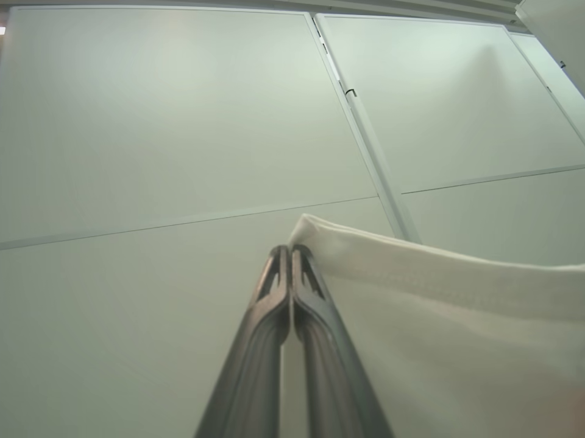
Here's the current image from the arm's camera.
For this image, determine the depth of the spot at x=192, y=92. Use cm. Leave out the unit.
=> 65.8
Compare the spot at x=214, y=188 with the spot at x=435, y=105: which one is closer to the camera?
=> spot at x=214, y=188
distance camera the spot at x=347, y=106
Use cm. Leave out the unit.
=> 73.2
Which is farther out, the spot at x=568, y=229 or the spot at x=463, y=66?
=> spot at x=463, y=66
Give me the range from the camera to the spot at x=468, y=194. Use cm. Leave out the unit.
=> 69.7
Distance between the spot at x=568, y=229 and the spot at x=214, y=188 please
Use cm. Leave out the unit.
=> 83.8
